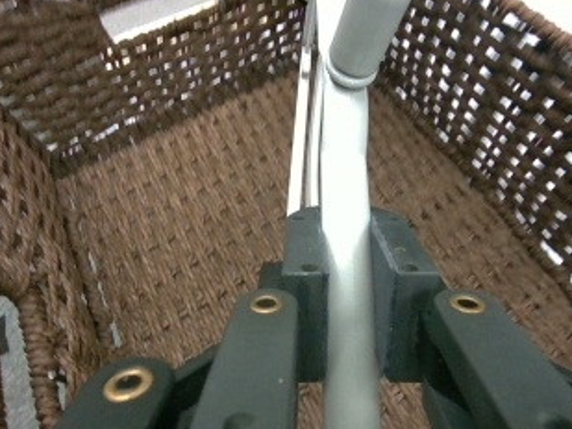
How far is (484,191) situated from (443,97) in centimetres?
6.6

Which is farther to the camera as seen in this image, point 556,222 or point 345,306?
point 556,222

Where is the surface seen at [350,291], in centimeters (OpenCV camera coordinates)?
(1.5, 1.8, 9.1)

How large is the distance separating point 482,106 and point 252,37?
18.0cm

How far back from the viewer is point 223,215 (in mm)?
267

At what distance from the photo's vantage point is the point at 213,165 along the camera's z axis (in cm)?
28.9

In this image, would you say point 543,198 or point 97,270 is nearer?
point 543,198

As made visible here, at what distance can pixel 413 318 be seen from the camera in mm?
77

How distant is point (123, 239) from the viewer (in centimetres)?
26.6

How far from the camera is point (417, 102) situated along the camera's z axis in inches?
11.03

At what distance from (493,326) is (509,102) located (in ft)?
0.59

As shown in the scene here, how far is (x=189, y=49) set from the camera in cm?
29.3

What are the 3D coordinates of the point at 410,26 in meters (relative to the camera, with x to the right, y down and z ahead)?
(0.080, -0.121, 0.251)

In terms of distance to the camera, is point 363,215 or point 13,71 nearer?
point 363,215

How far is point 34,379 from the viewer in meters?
0.17

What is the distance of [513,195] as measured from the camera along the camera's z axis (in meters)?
0.23

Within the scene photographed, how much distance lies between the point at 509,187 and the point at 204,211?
0.628ft
